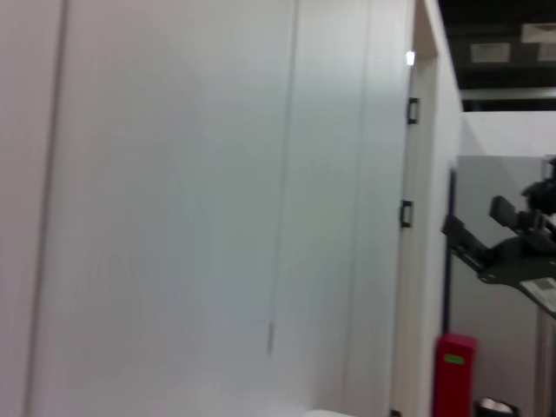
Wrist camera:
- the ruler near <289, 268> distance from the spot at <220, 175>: Can't see any ruler
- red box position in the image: <454, 373>
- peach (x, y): Not visible
